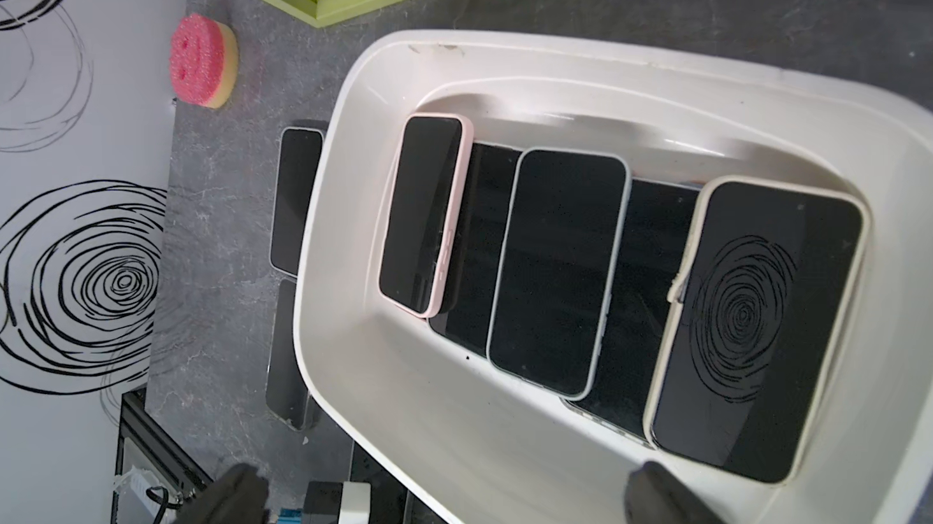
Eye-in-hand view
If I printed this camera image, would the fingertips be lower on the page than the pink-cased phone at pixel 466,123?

Yes

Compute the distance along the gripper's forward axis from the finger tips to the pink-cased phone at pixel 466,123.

26.3 cm

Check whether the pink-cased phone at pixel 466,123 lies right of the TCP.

Yes

